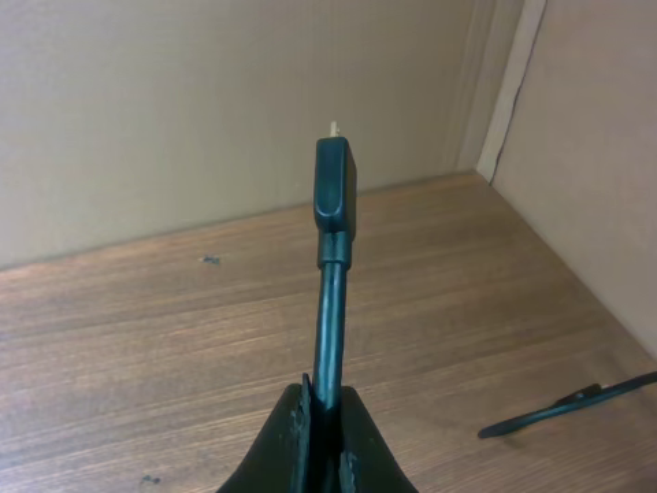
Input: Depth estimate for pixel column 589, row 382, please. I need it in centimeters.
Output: 39.2 centimeters
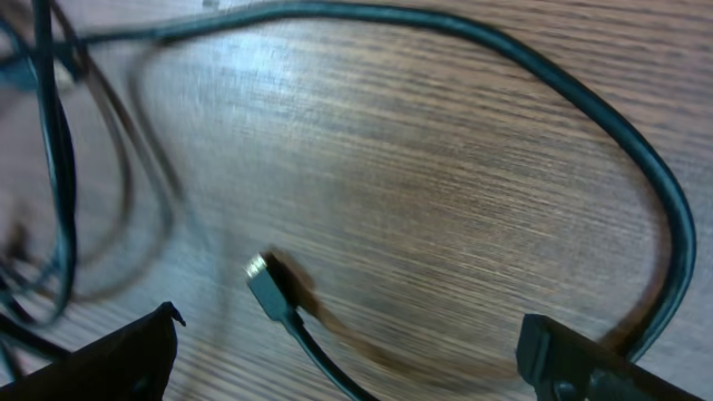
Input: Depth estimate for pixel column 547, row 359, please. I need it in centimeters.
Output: 8.4 centimeters
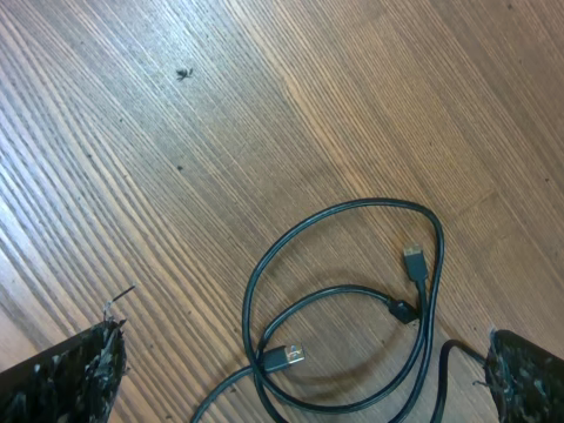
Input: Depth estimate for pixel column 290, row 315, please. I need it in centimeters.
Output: 28.8 centimeters
